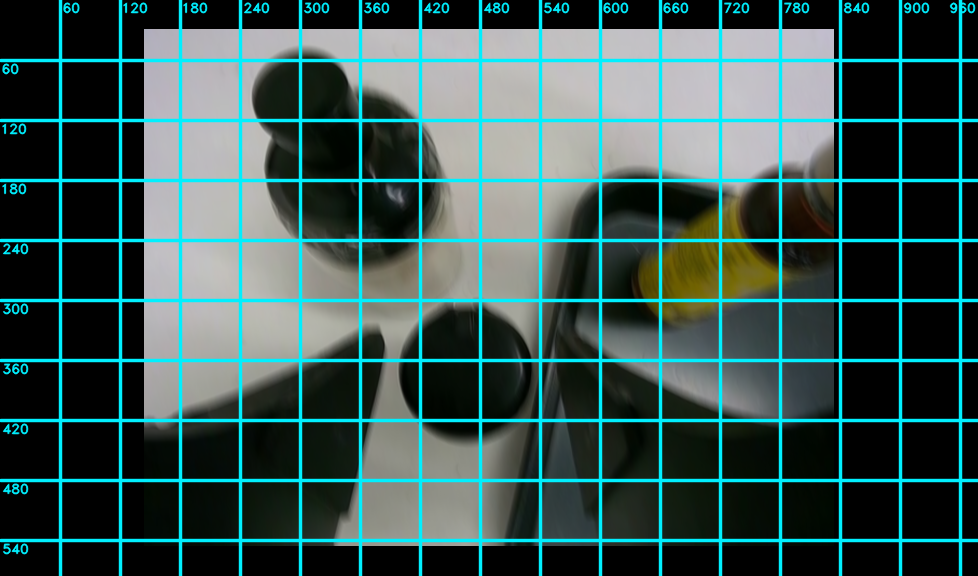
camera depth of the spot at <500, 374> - 127 millimetres
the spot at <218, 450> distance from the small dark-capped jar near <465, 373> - 75 millimetres
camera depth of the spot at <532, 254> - 245 millimetres
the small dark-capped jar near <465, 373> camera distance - 126 millimetres
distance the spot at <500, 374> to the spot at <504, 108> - 200 millimetres
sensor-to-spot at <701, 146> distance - 261 millimetres
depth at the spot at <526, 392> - 128 millimetres
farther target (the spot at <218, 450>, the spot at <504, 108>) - the spot at <504, 108>
